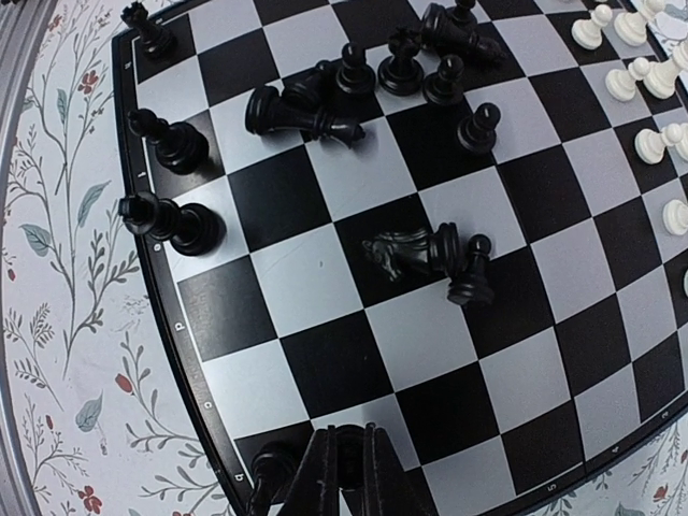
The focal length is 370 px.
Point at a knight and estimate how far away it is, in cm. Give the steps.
Position in the image: (414, 253)
Opposite edges: (371, 261), (460, 248)
Apparent size = √((460 − 371)² + (261 − 248)²) = 90 px
Physical size ≈ 2.9 cm
Distance = focal length × physical size / apparent size = 370 × 2.9 / 90 = 11.9 cm
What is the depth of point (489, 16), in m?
0.131
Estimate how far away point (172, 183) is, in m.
0.132
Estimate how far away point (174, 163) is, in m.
0.126
